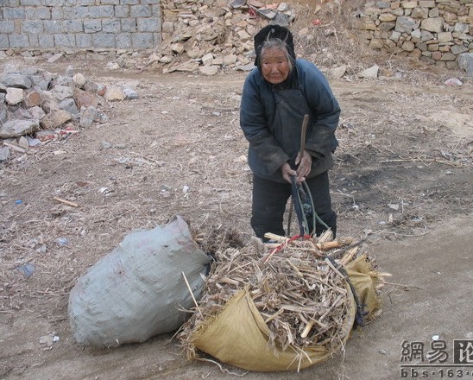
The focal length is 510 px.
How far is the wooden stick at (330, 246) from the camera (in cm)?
271.9
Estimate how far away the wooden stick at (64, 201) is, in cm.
478.1
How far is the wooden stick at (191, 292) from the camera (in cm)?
269.1
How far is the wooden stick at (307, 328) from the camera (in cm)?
234.0
